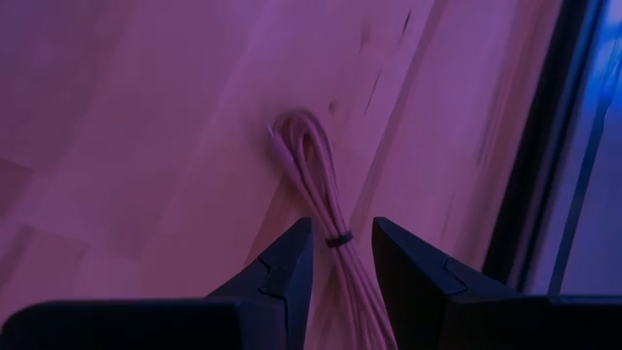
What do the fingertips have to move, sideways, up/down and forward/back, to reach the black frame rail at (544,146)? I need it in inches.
right 5.5 inches, up 0.1 inches, forward 4.1 inches
